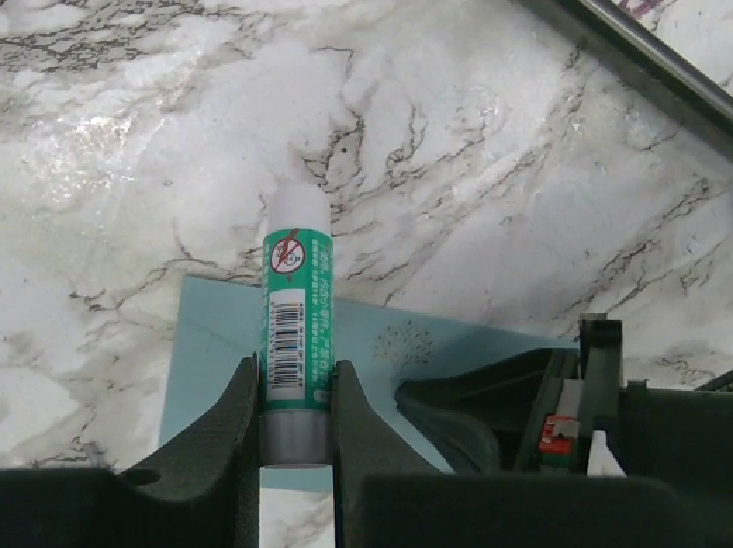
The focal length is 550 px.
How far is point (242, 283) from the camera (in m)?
0.252
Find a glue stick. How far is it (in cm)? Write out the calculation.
Location: (298, 253)
Edge pixels: (296, 184), (296, 465)
Size in the image = 465 - 184 = 281 px
True size ≈ 7.3 cm
Depth = focal length * true size / size in the image = 550 * 7.3 / 281 = 14.3 cm
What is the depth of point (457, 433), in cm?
21.9
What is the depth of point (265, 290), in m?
0.143
